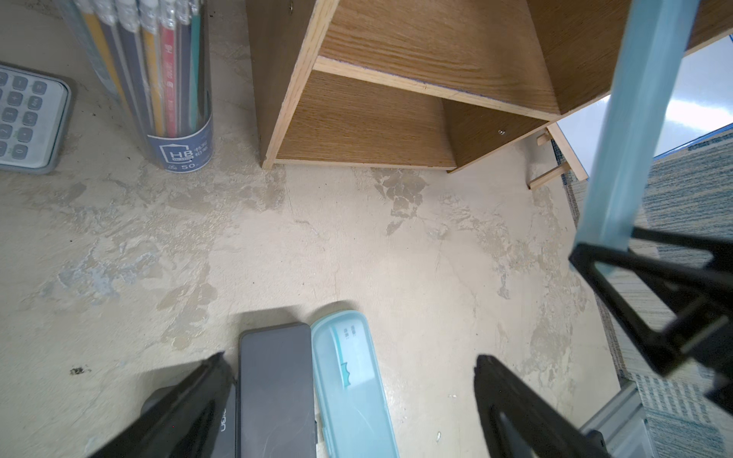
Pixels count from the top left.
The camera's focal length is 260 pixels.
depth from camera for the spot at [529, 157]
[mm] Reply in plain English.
Measured from the camera, the spot at [529, 157] is 583 millimeters away.
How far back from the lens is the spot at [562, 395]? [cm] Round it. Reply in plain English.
The camera is separated from the spot at [562, 395] by 46 centimeters.
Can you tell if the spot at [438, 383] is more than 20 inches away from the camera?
no
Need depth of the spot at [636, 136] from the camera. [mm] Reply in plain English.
The camera is separated from the spot at [636, 136] by 161 millimeters.
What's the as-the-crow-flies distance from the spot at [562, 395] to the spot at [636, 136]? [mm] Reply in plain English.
Taking depth into account, the spot at [562, 395] and the spot at [636, 136] are 494 millimeters apart.
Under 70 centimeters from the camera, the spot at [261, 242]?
yes
